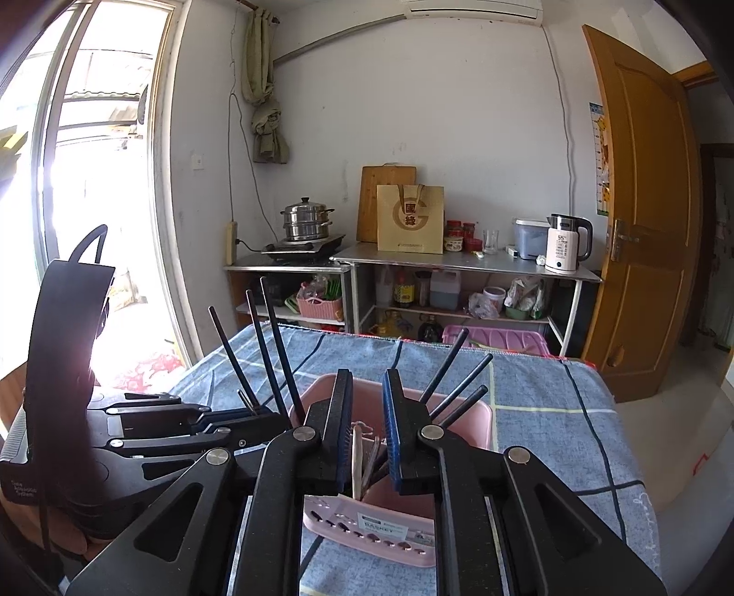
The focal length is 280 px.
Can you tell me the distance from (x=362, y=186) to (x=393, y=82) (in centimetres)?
68.1

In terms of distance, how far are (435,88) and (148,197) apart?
1.605 meters

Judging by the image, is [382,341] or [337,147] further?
[337,147]

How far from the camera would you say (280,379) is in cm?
46.1

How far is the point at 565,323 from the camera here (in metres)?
1.087

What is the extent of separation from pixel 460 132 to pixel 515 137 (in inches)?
12.12

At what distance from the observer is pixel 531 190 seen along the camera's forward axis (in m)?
1.224

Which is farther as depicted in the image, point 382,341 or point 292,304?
point 292,304

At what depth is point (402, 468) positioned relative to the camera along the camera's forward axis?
69mm

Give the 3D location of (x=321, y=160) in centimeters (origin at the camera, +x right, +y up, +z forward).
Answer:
(-26.0, 88.5, 152.4)

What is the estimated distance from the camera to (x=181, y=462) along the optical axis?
9.0 cm

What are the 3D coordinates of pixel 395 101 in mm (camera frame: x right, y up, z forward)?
(169, 1158, 1271)

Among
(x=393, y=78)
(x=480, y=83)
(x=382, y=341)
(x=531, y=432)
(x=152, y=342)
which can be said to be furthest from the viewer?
(x=152, y=342)

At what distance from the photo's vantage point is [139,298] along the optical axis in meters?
2.936

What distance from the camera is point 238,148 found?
130.7 cm

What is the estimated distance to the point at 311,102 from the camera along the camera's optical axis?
138.6 centimetres

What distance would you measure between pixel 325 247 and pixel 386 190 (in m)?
0.392
